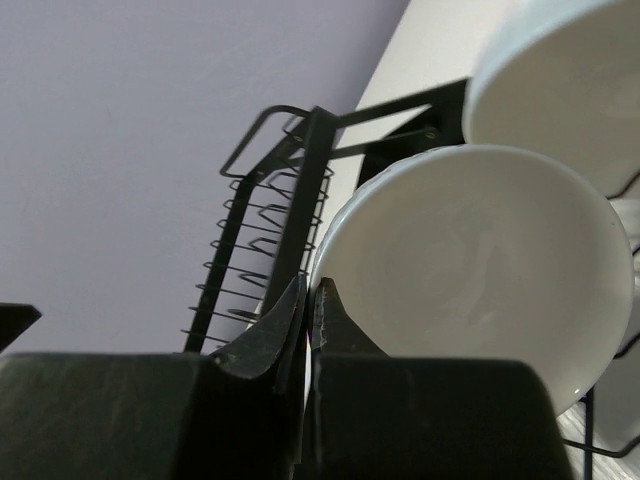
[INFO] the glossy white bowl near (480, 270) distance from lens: 15 centimeters
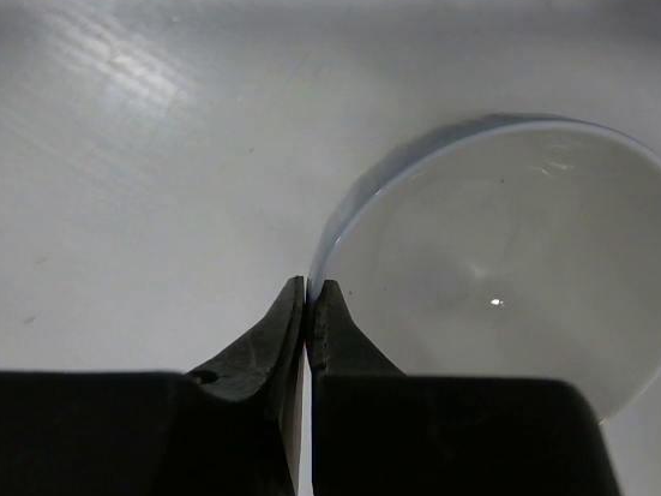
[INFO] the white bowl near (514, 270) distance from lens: 19 centimeters
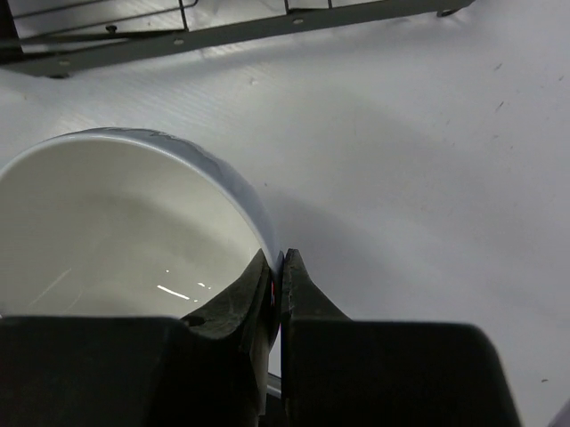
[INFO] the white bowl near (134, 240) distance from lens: 17 centimeters
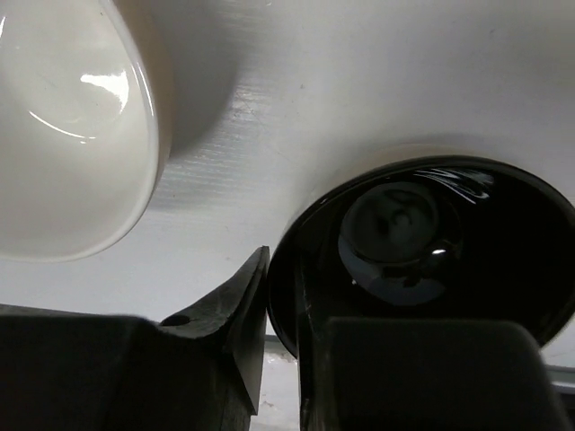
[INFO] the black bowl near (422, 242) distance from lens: 17 centimeters
